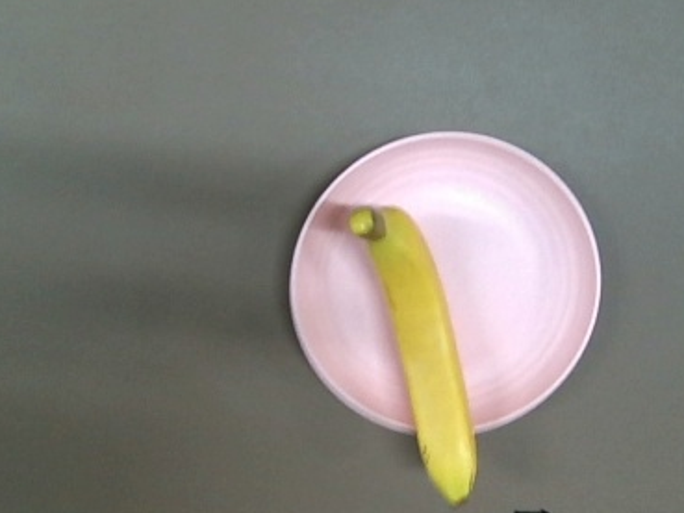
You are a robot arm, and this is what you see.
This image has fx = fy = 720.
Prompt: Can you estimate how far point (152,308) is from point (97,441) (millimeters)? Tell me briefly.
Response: The straight-line distance between point (97,441) and point (152,308) is 106 millimeters.

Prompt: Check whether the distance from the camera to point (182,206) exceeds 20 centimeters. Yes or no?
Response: Yes

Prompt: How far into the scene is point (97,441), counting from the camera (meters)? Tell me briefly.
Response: From where the picture was taken, point (97,441) is about 0.505 meters away.

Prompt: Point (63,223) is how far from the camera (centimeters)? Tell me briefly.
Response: The distance between the lens and point (63,223) is 48.2 centimeters.

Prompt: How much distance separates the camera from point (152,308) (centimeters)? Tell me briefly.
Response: The camera sees point (152,308) at a depth of 48.9 centimeters.

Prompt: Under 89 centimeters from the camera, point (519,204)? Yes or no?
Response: Yes

